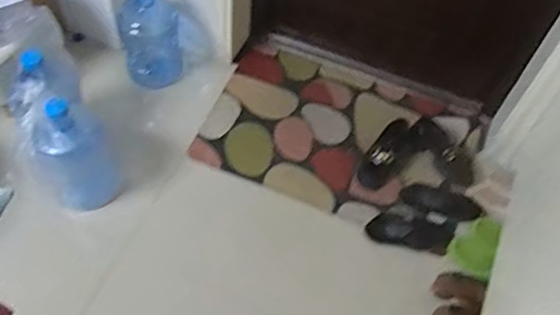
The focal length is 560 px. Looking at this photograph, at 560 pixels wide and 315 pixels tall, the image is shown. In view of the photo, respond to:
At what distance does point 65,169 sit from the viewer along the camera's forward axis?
1537mm

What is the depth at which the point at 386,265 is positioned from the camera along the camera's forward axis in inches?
64.16

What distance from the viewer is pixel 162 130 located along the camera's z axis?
198.3cm

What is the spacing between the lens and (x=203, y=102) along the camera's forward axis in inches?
80.07

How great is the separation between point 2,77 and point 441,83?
1.383 metres

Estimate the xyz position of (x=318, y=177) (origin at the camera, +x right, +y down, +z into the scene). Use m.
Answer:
(0.114, 0.060, 1.713)

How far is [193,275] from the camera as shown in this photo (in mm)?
1735

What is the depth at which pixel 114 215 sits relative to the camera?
5.278 ft

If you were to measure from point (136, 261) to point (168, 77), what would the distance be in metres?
0.650

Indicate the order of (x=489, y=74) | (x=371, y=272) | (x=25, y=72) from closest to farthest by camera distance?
(x=25, y=72), (x=371, y=272), (x=489, y=74)

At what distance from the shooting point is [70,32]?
1.906 meters

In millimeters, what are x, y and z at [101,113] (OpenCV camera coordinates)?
(-598, -148, 1828)

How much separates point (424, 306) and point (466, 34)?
33.76 inches

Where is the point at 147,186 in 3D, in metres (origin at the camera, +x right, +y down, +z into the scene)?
(-0.402, 0.088, 1.661)

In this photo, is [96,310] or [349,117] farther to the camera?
[349,117]

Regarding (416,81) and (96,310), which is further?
(416,81)

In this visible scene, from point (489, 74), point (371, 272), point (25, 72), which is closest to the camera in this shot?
point (25, 72)

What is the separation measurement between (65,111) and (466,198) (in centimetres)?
112.4

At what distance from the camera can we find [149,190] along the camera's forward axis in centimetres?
165.9

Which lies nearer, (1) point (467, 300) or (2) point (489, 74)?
(1) point (467, 300)

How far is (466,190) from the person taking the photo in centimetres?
170.3

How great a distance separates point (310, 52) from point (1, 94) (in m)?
1.010

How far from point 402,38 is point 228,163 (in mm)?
723
